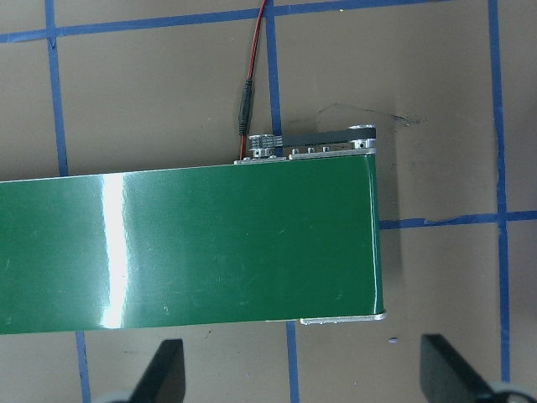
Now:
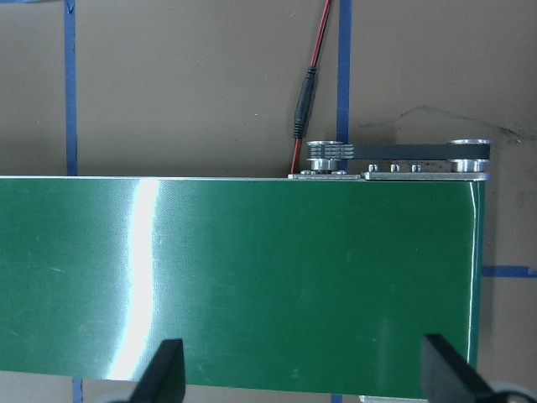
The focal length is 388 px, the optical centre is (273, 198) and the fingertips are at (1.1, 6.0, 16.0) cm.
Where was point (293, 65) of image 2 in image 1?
[234, 79]
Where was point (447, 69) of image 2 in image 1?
[351, 74]
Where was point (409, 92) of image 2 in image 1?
[324, 94]
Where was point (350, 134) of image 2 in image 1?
[283, 129]
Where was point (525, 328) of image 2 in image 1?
[426, 265]
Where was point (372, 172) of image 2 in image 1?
[295, 154]
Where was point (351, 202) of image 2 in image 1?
[281, 177]
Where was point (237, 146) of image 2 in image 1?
[196, 144]
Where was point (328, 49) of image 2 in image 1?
[260, 65]
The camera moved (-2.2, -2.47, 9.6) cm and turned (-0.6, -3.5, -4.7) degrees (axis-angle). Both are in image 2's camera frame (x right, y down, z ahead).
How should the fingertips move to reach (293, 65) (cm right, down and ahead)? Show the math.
Same point in image 1: (234, 79)
Lens distortion: small
Without the rotation = (234, 79) rotated by (0.6, 3.5, 4.7) degrees = (268, 73)
Shift in x = 268 − 293 = -25 px
Pixels from centre = 268 − 273 = -5 px
Depth = (focal length × move right − pixels from centre × move ahead) ÷ shift = (388 × (-2.2) − (-5) × 9.6) ÷ (-25) = (-853.6 − (-48)) ÷ (-25) = -805.6 ÷ (-25) = 32.2 cm
Right of the camera = (x − centre x) × depth ÷ focal length = (293 − 273) × 32.2 ÷ 388 = 1.7 cm
Down from the camera = (y − centre y) × depth ÷ focal length = (65 − 198) × 32.2 ÷ 388 = -11.0 cm
Offset = (right, down, depth) − fingertips = (1.7, -11.0, 32.2) − (1.1, 6.0, 16.0) = (0.6, -17.0, 16.2) cm
Would the fingertips close on that exact spot? no
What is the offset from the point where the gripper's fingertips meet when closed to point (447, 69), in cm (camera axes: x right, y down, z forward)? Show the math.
Same point in image 1: (351, 74)
Lens distortion: small
Without the rotation = (351, 74) rotated by (0.6, 3.5, 4.7) degrees = (387, 76)
Shift in x = 387 − 447 = -60 px
Pixels from centre = 387 − 273 = 114 px
Depth = (focal length × move right − pixels from centre × move ahead) ÷ shift = (388 × (-2.2) − 114 × 9.6) ÷ (-60) = (-853.6 − 1094.4) ÷ (-60) = -1948 ÷ (-60) = 32.5 cm
Right of the camera = (x − centre x) × depth ÷ focal length = (447 − 273) × 32.5 ÷ 388 = 14.6 cm
Down from the camera = (y − centre y) × depth ÷ focal length = (69 − 198) × 32.5 ÷ 388 = -10.8 cm
Offset = (right, down, depth) − fingertips = (14.6, -10.8, 32.5) − (1.1, 6.0, 16.0) = (13.5, -16.8, 16.5) cm
Would the fingertips close on that exact spot? no
